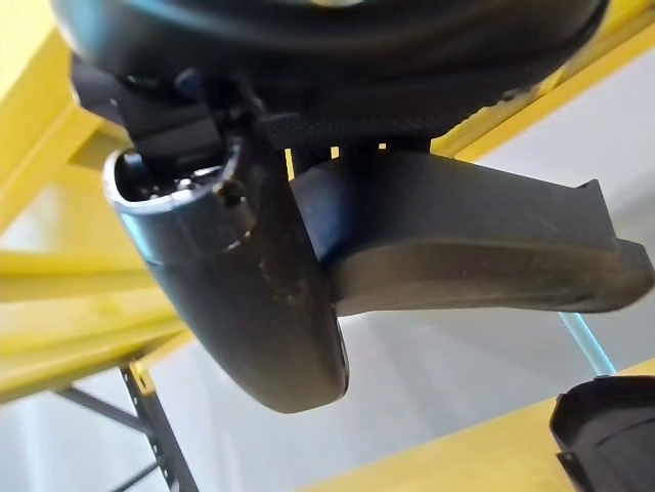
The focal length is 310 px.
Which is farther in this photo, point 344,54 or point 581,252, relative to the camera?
point 581,252

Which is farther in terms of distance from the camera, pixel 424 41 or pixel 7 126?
pixel 7 126

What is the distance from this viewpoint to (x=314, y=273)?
64mm

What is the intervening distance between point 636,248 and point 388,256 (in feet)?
0.30

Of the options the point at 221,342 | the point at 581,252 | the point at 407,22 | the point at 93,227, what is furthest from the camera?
the point at 93,227

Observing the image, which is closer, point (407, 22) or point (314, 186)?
point (407, 22)

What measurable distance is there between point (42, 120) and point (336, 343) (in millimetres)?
135

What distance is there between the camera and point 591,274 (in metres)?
0.10

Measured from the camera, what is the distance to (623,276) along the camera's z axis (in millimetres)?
99

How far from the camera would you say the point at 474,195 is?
0.299 feet

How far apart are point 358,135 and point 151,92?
3.6cm

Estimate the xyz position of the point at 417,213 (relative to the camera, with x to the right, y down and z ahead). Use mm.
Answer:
(24, -11, 82)

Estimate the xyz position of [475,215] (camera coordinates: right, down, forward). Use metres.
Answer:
(0.042, -0.011, 0.087)

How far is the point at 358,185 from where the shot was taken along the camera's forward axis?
8.5 cm

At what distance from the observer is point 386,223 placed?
79mm

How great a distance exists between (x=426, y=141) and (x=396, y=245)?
0.04m

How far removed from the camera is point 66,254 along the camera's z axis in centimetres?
18.9

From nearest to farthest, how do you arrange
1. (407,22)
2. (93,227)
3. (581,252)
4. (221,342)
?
(407,22), (221,342), (581,252), (93,227)

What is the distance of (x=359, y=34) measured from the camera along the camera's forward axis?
41 mm

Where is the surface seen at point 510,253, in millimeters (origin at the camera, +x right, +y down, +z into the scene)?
(52, -1, 88)

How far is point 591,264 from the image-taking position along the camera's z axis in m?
0.10

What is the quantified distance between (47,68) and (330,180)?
0.11 meters
